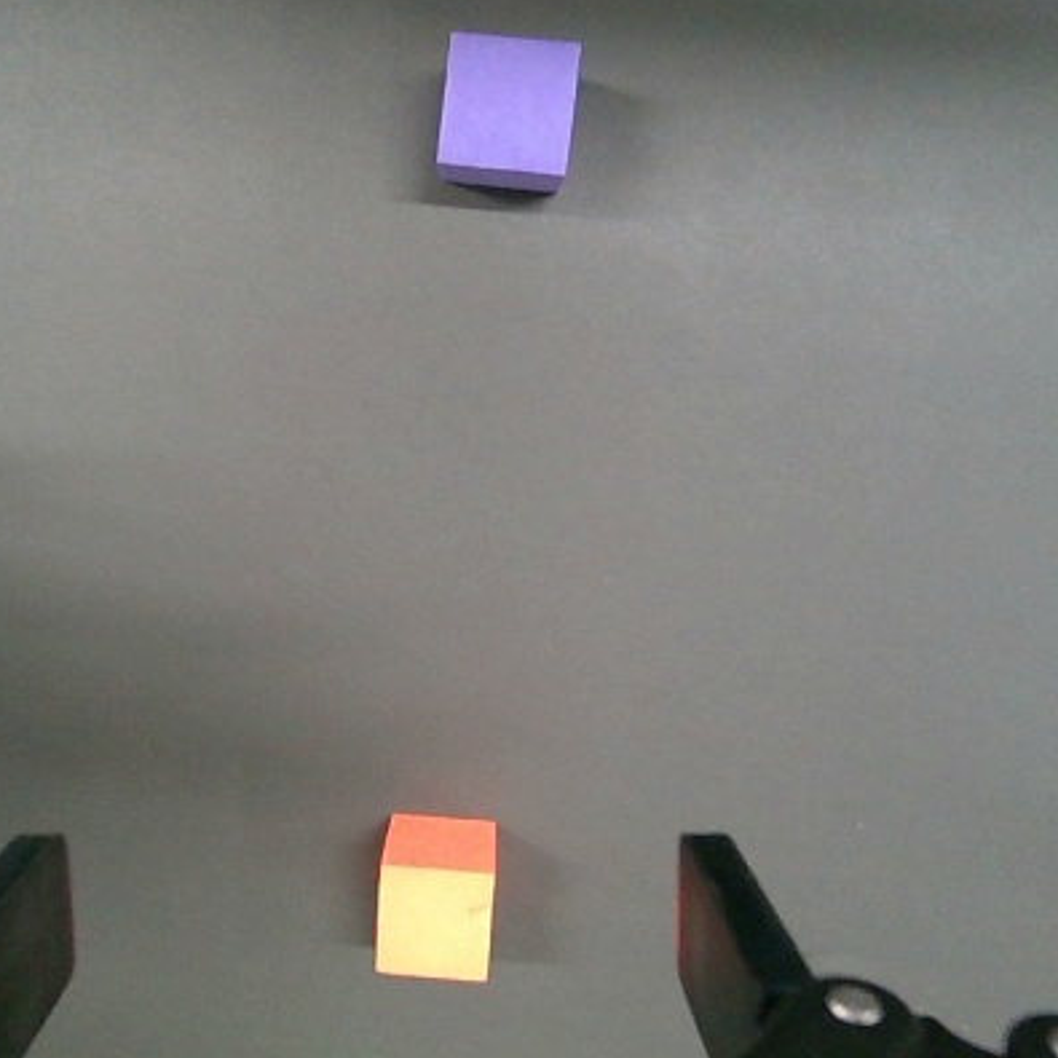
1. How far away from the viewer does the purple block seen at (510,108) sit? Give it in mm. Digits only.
480
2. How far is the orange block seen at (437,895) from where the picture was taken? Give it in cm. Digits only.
54.1
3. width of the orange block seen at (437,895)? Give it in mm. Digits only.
62
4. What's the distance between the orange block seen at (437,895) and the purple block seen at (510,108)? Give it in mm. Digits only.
395
